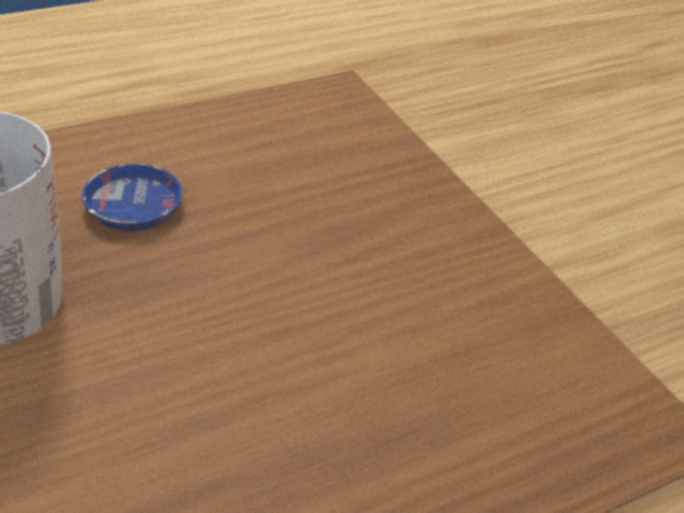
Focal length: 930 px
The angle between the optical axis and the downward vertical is 49 degrees.
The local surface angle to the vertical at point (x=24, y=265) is 3 degrees.
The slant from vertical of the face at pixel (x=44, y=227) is 2 degrees.
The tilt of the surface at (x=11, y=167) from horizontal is 88 degrees.
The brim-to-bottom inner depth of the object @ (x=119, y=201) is 0.007m.
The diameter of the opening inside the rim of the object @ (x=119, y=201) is 0.052m.
